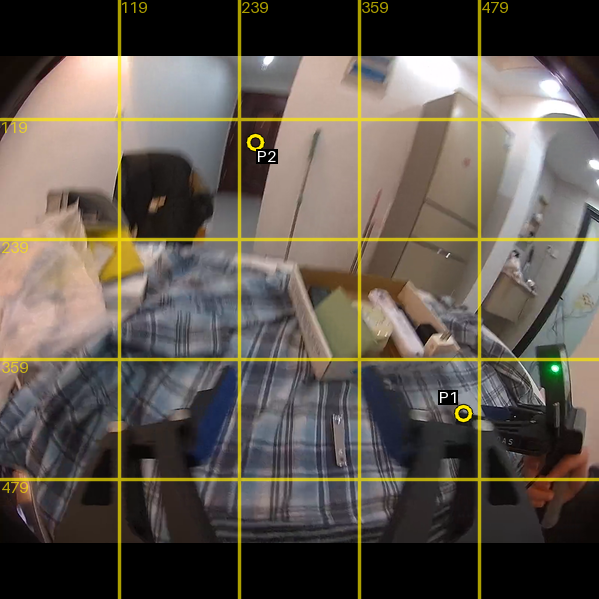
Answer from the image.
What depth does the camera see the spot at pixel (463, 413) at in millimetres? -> 214
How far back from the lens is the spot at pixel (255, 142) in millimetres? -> 3221
